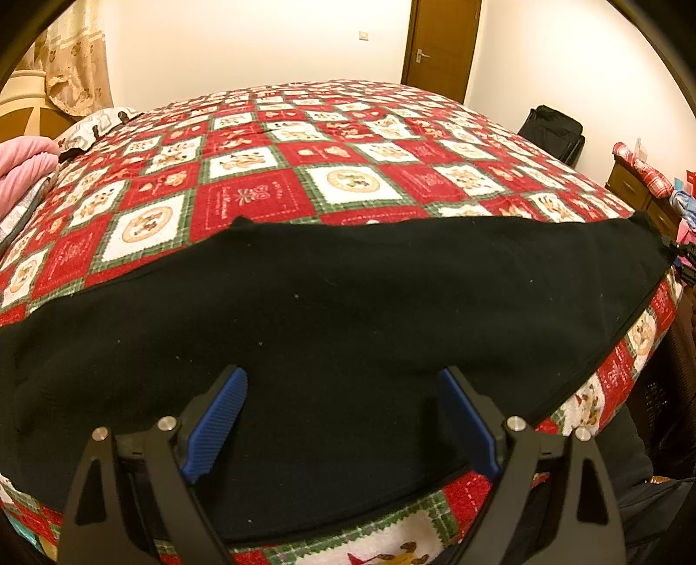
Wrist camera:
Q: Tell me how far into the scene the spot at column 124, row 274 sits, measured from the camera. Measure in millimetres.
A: Roughly 122 mm.
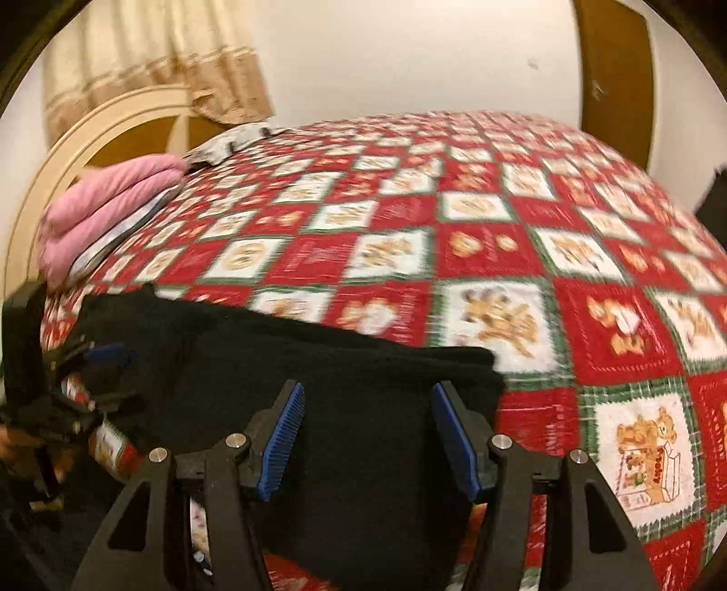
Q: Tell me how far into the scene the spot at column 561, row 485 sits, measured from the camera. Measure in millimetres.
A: Roughly 53 mm.
